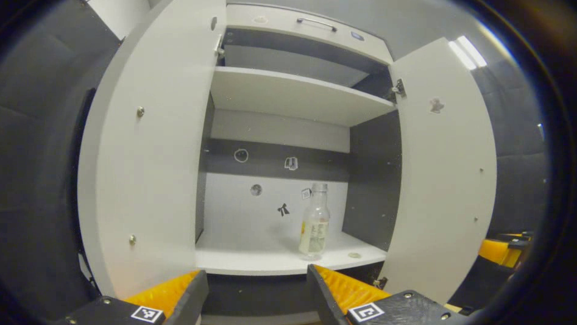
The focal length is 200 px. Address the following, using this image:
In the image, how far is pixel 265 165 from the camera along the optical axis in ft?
2.07

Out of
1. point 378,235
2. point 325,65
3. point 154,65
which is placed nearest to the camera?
point 154,65

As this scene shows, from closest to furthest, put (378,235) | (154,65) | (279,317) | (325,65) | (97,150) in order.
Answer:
(97,150), (154,65), (279,317), (378,235), (325,65)

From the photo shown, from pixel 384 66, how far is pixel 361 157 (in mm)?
357

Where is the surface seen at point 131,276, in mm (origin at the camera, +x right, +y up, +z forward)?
(-98, -86, 74)

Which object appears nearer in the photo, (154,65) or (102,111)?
(102,111)

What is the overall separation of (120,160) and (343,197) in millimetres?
704

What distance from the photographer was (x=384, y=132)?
0.54 metres

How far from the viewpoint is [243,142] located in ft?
2.03

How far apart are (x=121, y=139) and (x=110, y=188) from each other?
0.03 meters

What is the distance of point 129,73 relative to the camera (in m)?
0.07

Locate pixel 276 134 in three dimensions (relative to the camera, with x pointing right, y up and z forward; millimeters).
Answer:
(-37, 107, 650)

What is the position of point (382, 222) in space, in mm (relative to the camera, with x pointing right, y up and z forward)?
(278, -187, 491)

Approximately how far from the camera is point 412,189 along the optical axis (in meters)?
0.40

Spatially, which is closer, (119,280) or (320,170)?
(119,280)

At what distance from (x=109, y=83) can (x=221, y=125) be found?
1.852ft

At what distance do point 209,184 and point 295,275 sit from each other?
0.49 meters

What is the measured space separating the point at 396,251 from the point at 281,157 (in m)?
0.48

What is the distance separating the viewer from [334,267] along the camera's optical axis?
1.216 ft

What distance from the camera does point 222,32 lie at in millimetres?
344

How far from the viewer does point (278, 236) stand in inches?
23.39

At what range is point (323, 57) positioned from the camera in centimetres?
51.8

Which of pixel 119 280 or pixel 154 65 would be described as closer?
pixel 119 280
